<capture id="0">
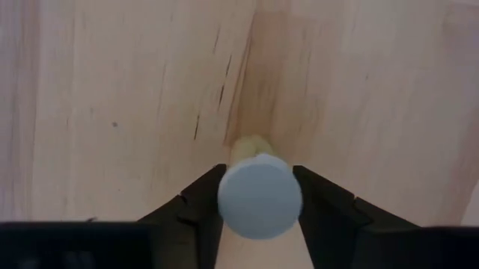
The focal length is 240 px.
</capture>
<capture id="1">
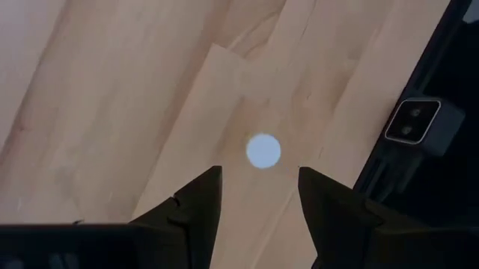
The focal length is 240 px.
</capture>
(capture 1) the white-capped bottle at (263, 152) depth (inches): 7.2
